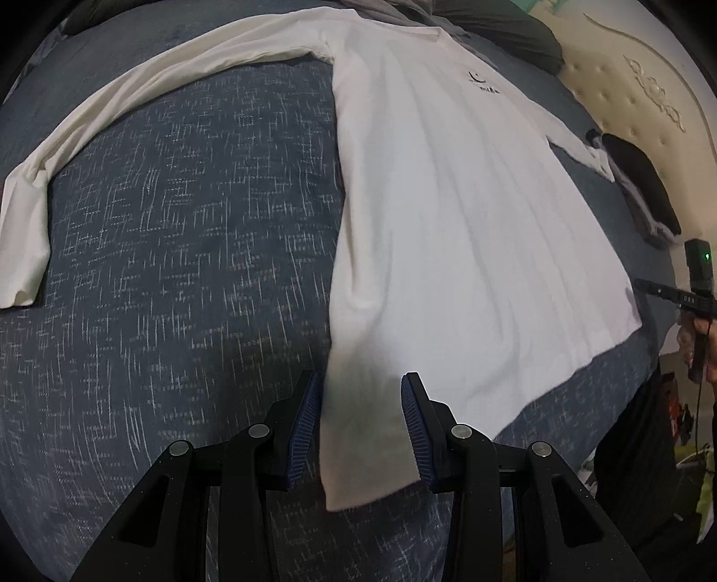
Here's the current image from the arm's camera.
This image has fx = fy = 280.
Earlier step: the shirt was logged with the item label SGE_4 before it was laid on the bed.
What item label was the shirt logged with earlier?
The shirt was logged with the item label SGE_4.

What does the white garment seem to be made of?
Soft knit fabric

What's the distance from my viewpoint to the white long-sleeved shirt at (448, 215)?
17.5 cm

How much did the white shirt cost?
Can't tell from the photo.

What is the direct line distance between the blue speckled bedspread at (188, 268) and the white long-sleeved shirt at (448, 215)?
16.2 cm

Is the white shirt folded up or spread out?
The white shirt is spread out on the bed.

